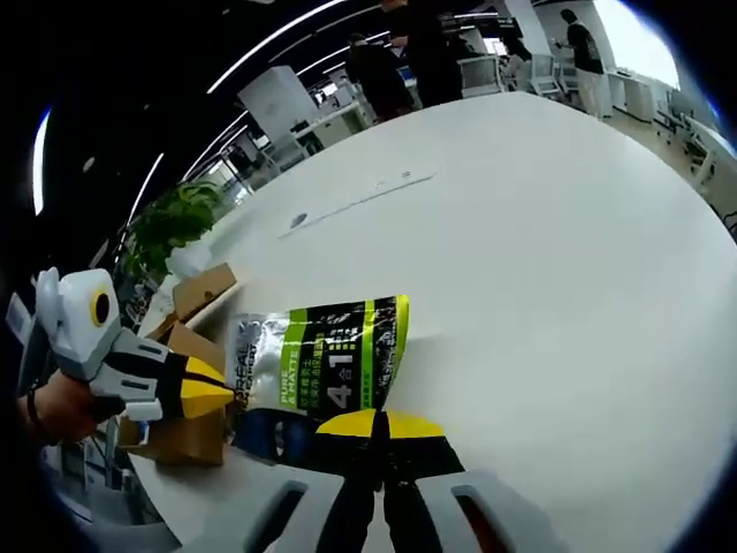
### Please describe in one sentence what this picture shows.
A wide-angle view shows yellow-tipped grippers at a white table with a shiny silver, black and green package and cardboard boxes, while people stand in an office in the background.

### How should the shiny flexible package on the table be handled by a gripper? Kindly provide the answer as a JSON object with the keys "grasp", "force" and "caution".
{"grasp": "pinch the package by an edge", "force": "gentle but firm", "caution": "avoid puncturing or squeezing the package hard"}

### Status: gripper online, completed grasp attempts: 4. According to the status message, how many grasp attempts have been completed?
4 grasp attempts

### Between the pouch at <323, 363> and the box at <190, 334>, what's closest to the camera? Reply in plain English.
Looks like the pouch.

